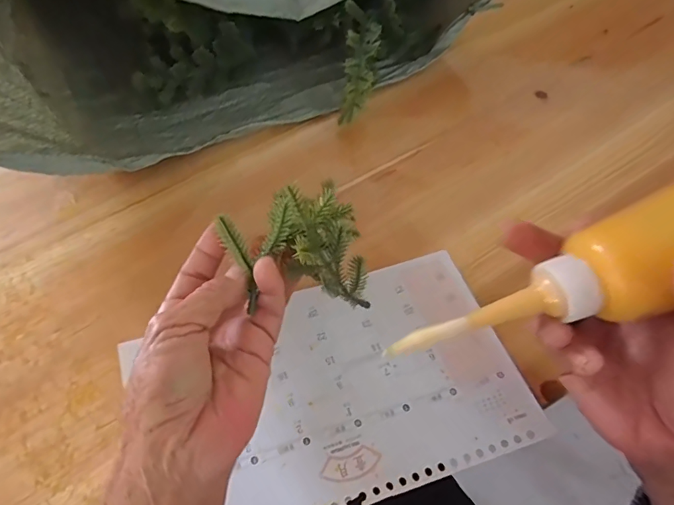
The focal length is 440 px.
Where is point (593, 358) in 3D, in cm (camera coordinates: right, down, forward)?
(11.6, 4.9, 21.6)

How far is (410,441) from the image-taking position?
0.276 m

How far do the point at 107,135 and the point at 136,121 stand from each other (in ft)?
0.098

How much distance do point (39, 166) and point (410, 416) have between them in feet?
1.040

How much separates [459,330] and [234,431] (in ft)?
0.381

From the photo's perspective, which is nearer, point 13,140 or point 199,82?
point 13,140

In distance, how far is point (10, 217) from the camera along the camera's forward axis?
1.110 ft

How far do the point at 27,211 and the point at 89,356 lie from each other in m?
0.147

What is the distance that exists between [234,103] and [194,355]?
11.55 inches

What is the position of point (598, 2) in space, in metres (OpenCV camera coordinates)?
(0.272, -0.263, 0.494)

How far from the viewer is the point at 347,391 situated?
11.24 inches

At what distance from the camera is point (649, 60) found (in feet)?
1.553

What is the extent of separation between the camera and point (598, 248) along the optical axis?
0.211 metres

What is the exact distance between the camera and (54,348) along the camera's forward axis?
28.9cm

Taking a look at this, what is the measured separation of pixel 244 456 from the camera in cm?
26.5

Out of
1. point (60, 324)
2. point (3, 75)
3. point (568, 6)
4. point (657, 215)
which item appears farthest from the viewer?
point (568, 6)

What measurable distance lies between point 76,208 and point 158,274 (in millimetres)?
98

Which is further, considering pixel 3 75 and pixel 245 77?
pixel 245 77

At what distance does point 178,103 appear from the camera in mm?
409

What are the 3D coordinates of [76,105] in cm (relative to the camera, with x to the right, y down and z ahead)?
(-24.4, -13.8, 39.1)

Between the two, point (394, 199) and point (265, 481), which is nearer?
point (265, 481)

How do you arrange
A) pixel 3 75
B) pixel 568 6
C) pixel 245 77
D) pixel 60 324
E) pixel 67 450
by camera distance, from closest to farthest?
pixel 67 450 < pixel 60 324 < pixel 3 75 < pixel 245 77 < pixel 568 6

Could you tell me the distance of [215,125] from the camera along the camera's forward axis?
0.391 meters
